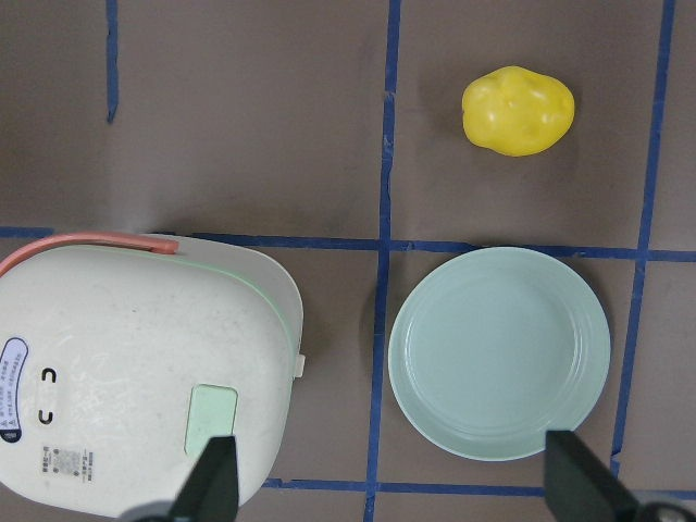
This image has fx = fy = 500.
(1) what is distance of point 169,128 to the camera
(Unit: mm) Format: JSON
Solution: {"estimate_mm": 447}
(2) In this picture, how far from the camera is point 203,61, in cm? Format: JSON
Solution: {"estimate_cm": 43.9}
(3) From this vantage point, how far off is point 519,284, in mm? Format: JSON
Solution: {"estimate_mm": 457}
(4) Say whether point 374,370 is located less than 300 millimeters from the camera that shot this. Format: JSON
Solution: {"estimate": false}
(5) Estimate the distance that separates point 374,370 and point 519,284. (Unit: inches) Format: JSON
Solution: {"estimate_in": 6.2}
